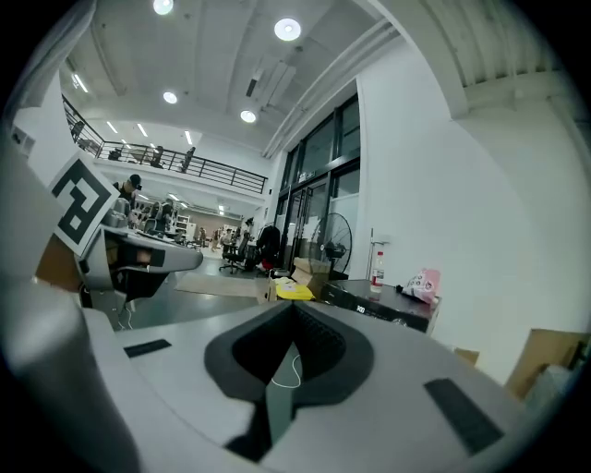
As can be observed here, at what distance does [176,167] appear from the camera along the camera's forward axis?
12.366 ft

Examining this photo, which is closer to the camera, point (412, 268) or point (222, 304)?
point (412, 268)

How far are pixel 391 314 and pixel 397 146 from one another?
1.649 meters

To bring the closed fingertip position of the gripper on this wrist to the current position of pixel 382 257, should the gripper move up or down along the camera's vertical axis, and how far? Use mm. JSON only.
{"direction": "down", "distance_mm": 81}

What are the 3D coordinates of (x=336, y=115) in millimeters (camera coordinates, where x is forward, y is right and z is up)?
(2754, 1024, 2899)

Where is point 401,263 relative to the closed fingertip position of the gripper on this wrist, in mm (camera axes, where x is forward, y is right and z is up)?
(942, 949, -213)

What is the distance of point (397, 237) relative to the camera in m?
1.122

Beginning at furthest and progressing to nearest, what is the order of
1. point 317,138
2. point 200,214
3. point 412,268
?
point 200,214 > point 317,138 > point 412,268

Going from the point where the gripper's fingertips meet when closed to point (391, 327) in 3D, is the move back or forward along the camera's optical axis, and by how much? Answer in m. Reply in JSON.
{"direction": "back", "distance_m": 0.047}

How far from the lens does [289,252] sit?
3374mm

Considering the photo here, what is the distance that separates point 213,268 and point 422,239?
13.000ft

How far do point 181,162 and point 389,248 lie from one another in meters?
6.158

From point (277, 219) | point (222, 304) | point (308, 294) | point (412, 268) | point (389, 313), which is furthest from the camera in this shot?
point (277, 219)

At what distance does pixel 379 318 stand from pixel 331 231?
1.925 meters

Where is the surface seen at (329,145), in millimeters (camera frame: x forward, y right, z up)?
(2952, 816, 2103)

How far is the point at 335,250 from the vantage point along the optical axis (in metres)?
1.421

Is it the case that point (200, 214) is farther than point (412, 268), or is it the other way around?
point (200, 214)

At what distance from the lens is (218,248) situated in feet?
15.236

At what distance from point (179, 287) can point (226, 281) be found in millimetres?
951

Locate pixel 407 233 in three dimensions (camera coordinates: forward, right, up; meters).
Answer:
(1.043, 1.002, 0.004)

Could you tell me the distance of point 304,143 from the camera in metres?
4.094

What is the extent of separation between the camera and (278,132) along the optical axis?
4.021m

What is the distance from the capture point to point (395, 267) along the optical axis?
1.087 meters

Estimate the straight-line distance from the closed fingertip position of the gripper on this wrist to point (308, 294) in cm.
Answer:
138.8

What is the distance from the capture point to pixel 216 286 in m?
2.223

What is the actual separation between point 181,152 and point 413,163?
20.812 feet
